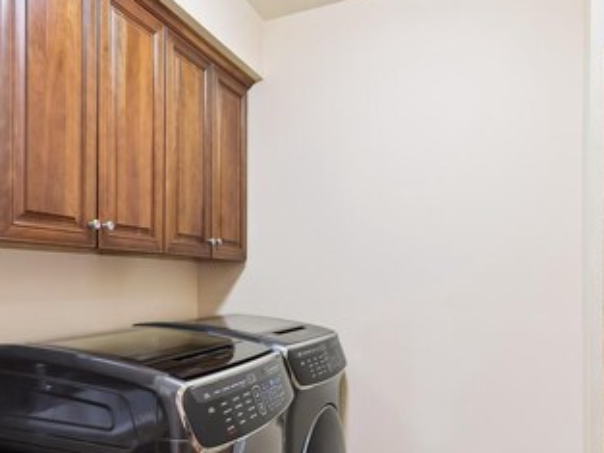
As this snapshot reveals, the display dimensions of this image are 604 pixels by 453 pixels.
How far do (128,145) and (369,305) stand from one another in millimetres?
1262

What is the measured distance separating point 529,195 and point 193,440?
1.68 m

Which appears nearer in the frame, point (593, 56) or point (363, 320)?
point (593, 56)

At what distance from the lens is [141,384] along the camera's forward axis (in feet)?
3.57

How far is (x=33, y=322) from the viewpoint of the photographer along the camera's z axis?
67.2 inches

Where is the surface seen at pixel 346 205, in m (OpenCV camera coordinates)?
(0.19, -0.08, 2.45)

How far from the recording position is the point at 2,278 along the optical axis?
62.9 inches

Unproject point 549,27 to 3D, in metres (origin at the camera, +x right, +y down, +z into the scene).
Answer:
(0.93, -0.75, 2.23)

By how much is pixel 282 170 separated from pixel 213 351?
4.16 feet

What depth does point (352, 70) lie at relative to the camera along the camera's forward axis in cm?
251

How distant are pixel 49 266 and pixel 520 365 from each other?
1.87m

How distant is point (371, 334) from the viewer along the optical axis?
7.71 ft

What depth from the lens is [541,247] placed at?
216 centimetres

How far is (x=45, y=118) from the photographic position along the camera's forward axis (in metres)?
1.38

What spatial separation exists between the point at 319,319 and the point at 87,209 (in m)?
1.28

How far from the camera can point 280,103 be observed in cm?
261

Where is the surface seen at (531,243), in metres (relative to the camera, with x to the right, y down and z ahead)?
(0.88, 0.08, 2.17)

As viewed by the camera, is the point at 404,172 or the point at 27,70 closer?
the point at 27,70

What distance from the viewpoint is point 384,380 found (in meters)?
2.31

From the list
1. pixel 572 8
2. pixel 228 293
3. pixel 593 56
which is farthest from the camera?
pixel 228 293

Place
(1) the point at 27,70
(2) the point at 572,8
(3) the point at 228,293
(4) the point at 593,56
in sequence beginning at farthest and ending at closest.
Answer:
(3) the point at 228,293, (2) the point at 572,8, (1) the point at 27,70, (4) the point at 593,56

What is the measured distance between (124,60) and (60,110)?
0.37 meters

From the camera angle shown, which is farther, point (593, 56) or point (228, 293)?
point (228, 293)
